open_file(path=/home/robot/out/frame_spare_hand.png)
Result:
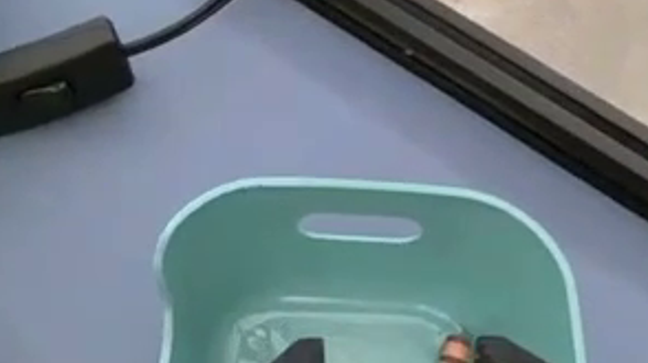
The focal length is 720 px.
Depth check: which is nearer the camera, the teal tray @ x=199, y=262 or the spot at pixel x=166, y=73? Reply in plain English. The teal tray @ x=199, y=262, by the look of it.
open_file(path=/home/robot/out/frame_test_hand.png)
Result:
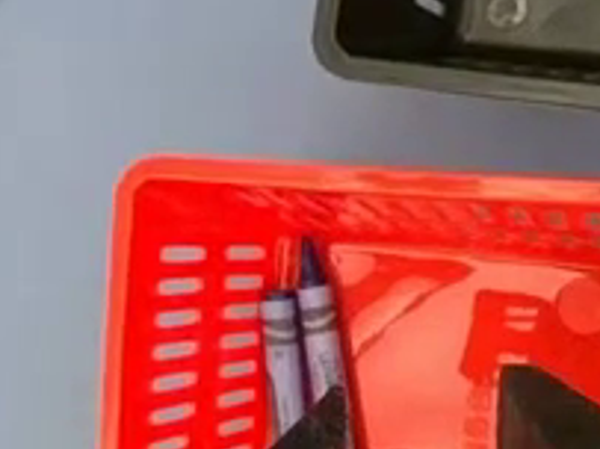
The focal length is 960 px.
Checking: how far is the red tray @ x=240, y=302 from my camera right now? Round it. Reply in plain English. Roughly 23 cm from the viewpoint.
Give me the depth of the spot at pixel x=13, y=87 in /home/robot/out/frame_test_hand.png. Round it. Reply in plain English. Close to 27 cm.
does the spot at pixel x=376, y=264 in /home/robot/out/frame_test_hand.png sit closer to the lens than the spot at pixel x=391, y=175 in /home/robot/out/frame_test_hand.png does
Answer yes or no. No.
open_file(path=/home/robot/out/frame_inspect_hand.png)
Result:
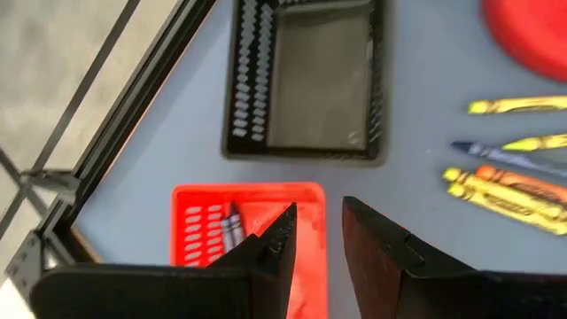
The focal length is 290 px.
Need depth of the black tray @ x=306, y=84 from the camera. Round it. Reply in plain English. Depth: 24 cm.
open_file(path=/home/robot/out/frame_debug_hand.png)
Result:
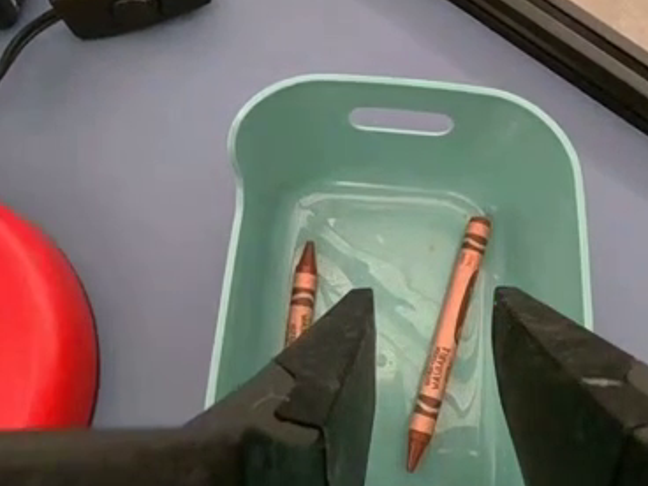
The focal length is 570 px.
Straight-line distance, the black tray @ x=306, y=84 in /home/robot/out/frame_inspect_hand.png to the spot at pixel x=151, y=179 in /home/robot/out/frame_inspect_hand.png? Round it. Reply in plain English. roughly 18 cm
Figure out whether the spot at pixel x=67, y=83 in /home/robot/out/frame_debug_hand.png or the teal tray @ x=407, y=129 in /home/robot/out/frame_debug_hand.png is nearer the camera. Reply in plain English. The teal tray @ x=407, y=129 in /home/robot/out/frame_debug_hand.png is nearer.
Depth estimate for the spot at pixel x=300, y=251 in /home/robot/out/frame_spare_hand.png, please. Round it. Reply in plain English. About 21 cm from the camera.
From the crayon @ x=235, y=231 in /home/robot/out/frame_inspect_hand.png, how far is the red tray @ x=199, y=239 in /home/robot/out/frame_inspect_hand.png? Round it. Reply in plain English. Estimated: 3 cm.
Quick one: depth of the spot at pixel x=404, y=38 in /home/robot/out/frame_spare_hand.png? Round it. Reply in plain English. It's 27 cm away.
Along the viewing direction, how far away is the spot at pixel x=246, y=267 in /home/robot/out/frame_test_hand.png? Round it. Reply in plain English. About 23 cm.
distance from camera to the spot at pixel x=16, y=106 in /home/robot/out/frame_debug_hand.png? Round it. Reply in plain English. Around 24 cm.
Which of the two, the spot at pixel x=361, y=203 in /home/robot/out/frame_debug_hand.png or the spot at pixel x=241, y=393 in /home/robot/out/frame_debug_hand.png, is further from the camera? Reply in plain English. The spot at pixel x=361, y=203 in /home/robot/out/frame_debug_hand.png, it's more distant.
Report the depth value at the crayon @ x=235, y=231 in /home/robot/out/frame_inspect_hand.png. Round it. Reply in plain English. About 25 cm from the camera.
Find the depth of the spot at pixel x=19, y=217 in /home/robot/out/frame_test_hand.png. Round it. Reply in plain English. Looks like 27 cm.
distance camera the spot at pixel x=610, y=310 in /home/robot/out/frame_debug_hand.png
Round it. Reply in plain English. The spot at pixel x=610, y=310 in /home/robot/out/frame_debug_hand.png sits about 21 cm away.
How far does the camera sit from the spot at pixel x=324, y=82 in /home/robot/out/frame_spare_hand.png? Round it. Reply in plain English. Estimated at 28 cm.
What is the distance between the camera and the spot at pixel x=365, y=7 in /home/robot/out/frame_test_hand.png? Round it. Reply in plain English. Approximately 19 cm.
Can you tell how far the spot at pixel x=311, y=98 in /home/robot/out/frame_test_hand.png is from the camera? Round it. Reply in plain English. Maybe 24 cm.
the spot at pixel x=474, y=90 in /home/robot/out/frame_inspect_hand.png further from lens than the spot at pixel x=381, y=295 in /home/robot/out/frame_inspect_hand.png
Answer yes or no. Yes.
